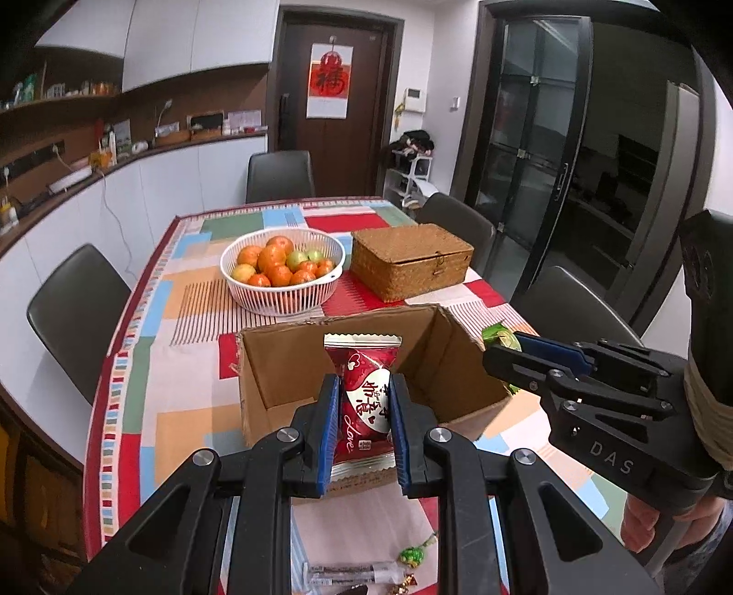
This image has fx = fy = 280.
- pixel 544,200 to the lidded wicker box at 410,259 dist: 1254 mm
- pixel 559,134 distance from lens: 986 mm
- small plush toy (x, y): not in frame
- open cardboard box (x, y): 284,366
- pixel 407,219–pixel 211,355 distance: 820 mm
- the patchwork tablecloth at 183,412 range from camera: 329 mm
